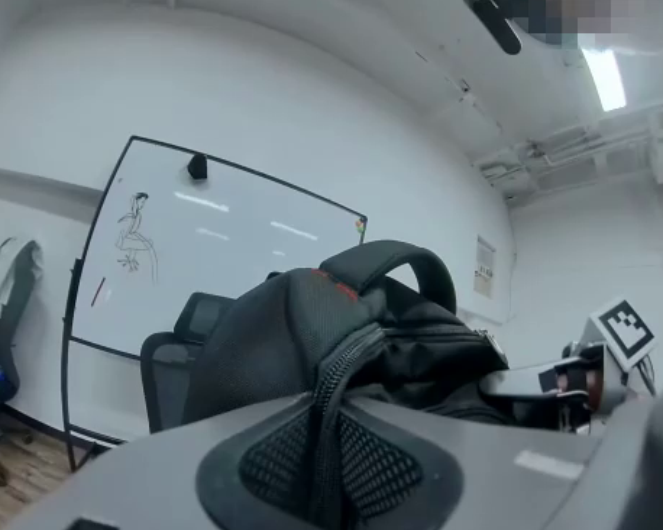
<question>From where this photo was taken, how far away is the stand near column 216, row 252?
a. 13 ft b. 6 ft c. 1 ft d. 3 ft</question>
<answer>d</answer>
<question>Of point column 336, row 139 and the strap near column 333, row 410, which one is farther from the camera?
a. the strap near column 333, row 410 b. point column 336, row 139</question>
<answer>b</answer>
<question>For this image, determine the depth of point column 478, row 252.
a. 3 ft b. 6 ft</question>
<answer>b</answer>
<question>Checking: how far is the strap near column 333, row 410 from the stand near column 216, row 252?
a. 6 ft b. 3 ft</question>
<answer>b</answer>
<question>Give me the depth of point column 487, row 212.
a. 4 ft b. 7 ft</question>
<answer>b</answer>
<question>How far from the camera would you say point column 352, row 110 is?
a. 5 ft b. 2 ft</question>
<answer>a</answer>
<question>Estimate depth: point column 242, row 141.
a. 3 ft b. 6 ft</question>
<answer>a</answer>
<question>Estimate, in the real 3D scene, the distance from point column 165, row 235 to point column 433, row 118.
a. 14 ft b. 25 ft c. 45 ft d. 7 ft</question>
<answer>d</answer>
